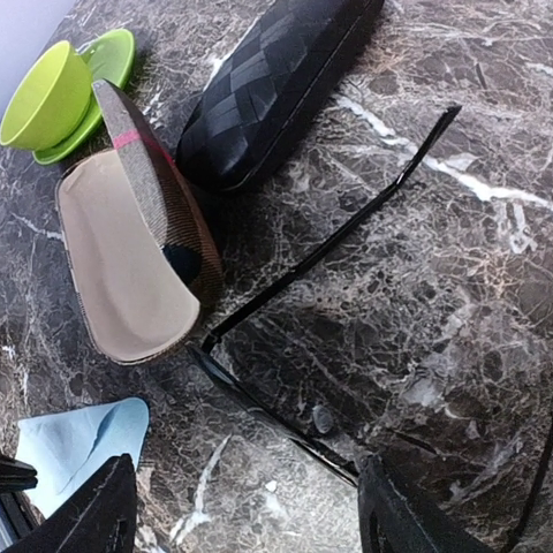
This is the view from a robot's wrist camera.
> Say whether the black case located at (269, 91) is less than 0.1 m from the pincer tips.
no
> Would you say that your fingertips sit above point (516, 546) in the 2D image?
Yes.
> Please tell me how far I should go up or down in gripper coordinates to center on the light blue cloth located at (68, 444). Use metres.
In the tool frame, the vertical correction needed to align with the light blue cloth located at (68, 444) is 0.116 m down.
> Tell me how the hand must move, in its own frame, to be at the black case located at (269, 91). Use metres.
In gripper coordinates, the offset from the fingertips to the black case located at (269, 91) is 0.009 m to the right, 0.092 m up and 0.122 m forward.
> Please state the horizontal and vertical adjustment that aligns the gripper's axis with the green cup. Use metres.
Just 0.160 m to the left and 0.100 m up.
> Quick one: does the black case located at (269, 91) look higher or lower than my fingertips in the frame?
In the frame, the black case located at (269, 91) appears higher than the fingertips.
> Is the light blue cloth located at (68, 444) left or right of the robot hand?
Left!
